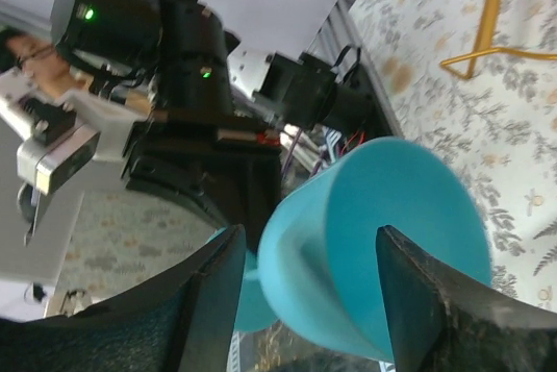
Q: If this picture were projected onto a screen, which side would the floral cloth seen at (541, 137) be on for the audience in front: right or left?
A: Right.
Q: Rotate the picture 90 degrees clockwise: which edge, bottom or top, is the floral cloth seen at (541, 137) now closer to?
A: Bottom.
